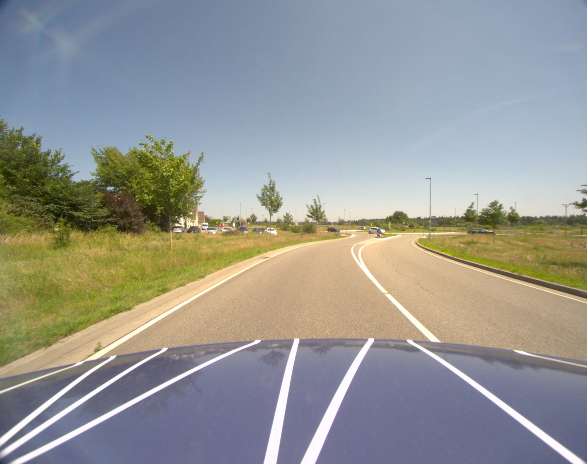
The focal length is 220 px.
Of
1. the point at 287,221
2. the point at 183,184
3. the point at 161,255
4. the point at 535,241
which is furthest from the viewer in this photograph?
the point at 287,221

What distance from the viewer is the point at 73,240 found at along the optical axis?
14183 millimetres

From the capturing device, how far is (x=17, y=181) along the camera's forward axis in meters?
15.9

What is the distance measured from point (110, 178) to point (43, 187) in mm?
14834

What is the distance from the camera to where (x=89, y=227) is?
1846 cm

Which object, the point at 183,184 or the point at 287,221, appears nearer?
the point at 183,184

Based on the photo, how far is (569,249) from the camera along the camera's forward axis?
719 inches

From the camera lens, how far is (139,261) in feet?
24.3

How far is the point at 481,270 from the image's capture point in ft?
30.0

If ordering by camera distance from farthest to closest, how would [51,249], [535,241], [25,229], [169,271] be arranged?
[535,241], [25,229], [51,249], [169,271]

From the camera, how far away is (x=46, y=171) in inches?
656

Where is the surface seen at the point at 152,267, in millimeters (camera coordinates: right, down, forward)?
(-4525, 1137, 7166)

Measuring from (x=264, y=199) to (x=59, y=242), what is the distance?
1658cm

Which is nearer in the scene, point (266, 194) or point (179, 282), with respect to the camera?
point (179, 282)

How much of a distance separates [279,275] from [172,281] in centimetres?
331

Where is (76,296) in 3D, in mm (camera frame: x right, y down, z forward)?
(-4747, 1405, 4926)

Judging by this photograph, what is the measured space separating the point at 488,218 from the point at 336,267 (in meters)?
22.0

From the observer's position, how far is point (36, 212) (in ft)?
50.5

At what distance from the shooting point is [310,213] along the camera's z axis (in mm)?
39501

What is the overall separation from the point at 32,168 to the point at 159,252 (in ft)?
49.5

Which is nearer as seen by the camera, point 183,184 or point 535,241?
point 183,184

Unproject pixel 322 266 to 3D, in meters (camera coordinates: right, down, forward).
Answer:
(1.25, 1.47, 9.38)

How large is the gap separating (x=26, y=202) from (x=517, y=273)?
27805 mm
